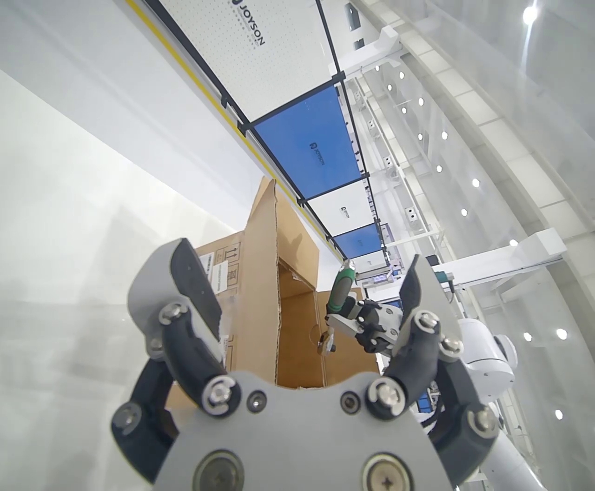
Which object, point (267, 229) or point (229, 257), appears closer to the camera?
point (267, 229)

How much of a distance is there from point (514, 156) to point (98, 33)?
6801 mm

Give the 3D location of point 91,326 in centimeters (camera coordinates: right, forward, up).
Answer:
(-26.6, 26.3, -10.1)

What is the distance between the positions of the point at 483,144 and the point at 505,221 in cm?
196.9

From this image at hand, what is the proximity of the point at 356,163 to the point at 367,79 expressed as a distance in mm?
6641

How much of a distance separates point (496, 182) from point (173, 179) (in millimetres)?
6818

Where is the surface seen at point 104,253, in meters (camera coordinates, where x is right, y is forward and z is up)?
(-0.282, 0.301, -0.012)

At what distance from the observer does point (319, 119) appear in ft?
7.679

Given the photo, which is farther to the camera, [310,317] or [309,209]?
[309,209]

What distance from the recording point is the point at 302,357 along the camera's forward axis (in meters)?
0.522

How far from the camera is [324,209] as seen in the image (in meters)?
3.726

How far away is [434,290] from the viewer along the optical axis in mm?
101

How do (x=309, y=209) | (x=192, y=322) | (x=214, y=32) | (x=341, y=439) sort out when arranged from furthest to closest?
(x=309, y=209) → (x=214, y=32) → (x=192, y=322) → (x=341, y=439)

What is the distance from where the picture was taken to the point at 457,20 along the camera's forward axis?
15.627 ft

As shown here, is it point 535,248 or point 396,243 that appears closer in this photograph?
point 535,248

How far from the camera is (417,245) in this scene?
22.046 ft

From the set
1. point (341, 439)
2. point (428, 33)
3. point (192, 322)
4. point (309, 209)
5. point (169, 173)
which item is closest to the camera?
point (341, 439)

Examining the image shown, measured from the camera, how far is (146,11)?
1.409 m

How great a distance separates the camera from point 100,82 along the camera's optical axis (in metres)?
0.999

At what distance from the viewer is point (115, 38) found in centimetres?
112.7

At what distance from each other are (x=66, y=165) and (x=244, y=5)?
2028mm

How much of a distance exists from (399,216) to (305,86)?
550.2 centimetres

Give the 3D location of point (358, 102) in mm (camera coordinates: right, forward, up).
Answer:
(1744, 7044, 4608)
